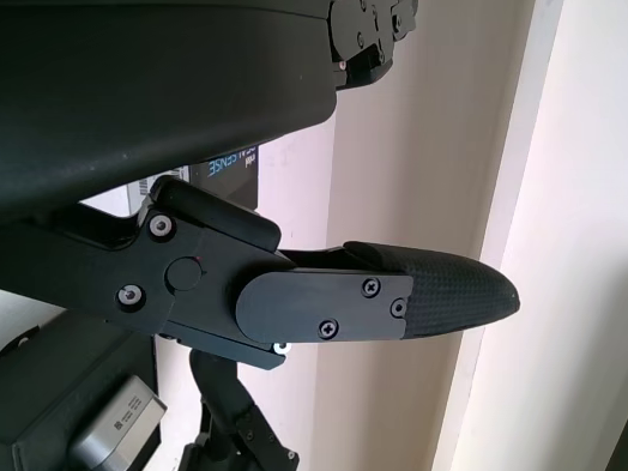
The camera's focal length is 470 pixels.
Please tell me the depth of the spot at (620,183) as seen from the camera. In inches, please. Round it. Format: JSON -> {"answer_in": 16}
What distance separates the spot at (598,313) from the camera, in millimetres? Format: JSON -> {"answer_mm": 455}
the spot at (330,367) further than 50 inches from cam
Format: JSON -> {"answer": false}
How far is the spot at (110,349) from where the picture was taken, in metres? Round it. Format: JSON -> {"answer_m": 0.16}
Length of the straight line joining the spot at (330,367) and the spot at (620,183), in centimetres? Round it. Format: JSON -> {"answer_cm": 36}
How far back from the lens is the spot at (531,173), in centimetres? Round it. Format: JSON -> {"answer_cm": 41}
